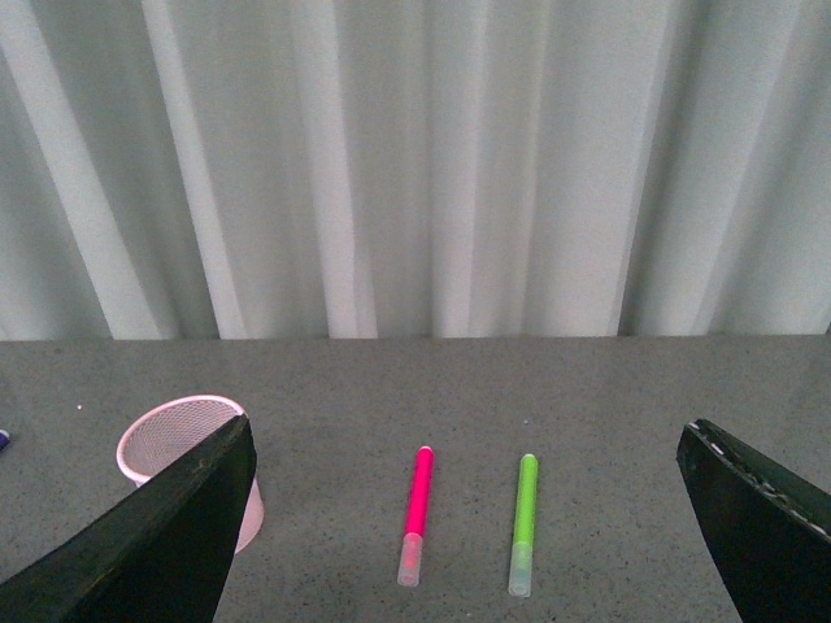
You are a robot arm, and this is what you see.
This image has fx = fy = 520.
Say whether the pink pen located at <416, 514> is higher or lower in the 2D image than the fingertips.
The pink pen located at <416, 514> is lower in the 2D image.
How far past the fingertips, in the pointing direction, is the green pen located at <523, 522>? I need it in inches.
7.8 inches forward.
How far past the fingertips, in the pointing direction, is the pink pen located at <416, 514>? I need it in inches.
8.1 inches forward.
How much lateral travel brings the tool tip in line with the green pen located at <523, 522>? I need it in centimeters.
7.8 centimeters right or so.
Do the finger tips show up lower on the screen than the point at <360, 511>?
No.
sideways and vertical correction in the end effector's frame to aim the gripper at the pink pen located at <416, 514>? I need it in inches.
Move the gripper 0.3 inches left and 10.9 inches down.
